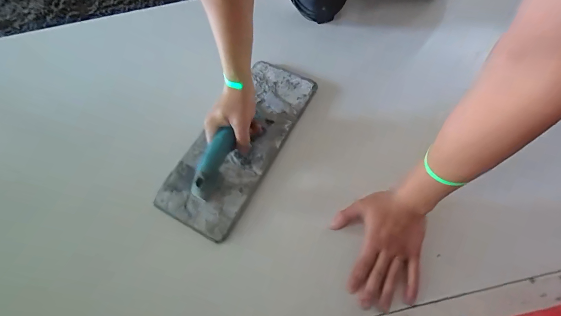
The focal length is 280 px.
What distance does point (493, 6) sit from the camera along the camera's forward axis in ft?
2.771

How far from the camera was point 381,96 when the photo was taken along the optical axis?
0.965m

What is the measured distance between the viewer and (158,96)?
840mm

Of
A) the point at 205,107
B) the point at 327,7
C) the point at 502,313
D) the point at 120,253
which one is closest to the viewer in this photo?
the point at 502,313

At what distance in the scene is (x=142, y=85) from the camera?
31.16 inches

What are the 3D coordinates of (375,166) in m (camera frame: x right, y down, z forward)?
(0.325, 0.029, 0.958)

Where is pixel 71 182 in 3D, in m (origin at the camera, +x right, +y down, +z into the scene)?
(-0.537, 0.064, 0.712)

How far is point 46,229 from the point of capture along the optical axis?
2.260 ft

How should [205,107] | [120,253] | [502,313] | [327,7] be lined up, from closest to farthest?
[502,313] < [327,7] < [120,253] < [205,107]

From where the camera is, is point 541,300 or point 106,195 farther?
point 106,195

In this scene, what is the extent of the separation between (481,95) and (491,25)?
82.8 centimetres

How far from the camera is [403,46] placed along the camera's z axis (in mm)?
923

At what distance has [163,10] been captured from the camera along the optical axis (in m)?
0.784

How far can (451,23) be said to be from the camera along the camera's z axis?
894 mm

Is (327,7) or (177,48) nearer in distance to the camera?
(327,7)

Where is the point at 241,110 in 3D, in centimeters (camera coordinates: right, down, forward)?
(-6.0, -7.3, 42.4)

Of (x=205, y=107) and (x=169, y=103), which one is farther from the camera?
(x=205, y=107)

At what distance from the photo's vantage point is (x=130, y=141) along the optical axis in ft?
2.646

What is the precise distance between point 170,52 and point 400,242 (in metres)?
0.796

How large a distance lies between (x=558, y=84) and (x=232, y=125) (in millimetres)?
357

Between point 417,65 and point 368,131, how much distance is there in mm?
274

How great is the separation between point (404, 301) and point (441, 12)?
0.652 m

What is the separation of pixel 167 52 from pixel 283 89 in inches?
18.92
